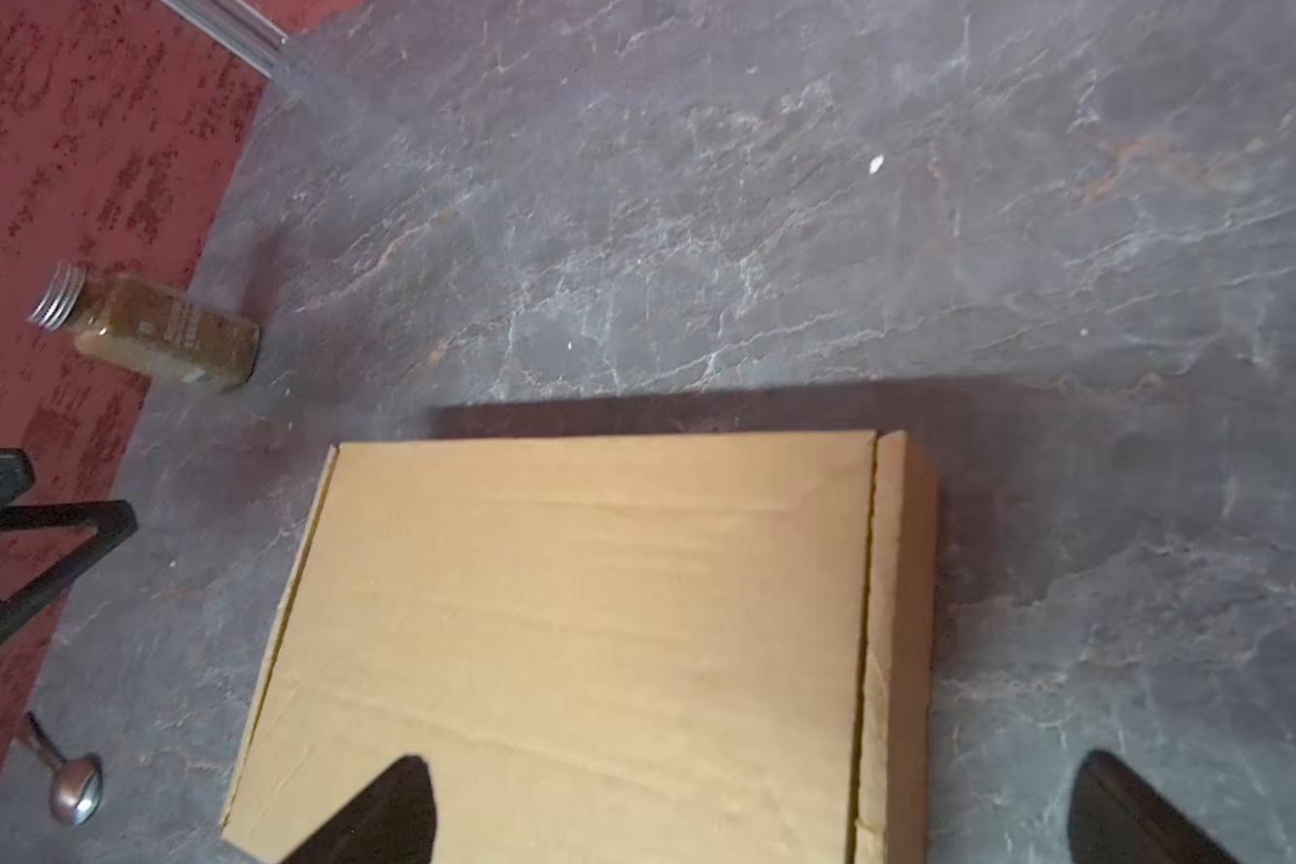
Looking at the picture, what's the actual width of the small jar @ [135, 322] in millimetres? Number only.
58
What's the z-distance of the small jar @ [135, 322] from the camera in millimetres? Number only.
437
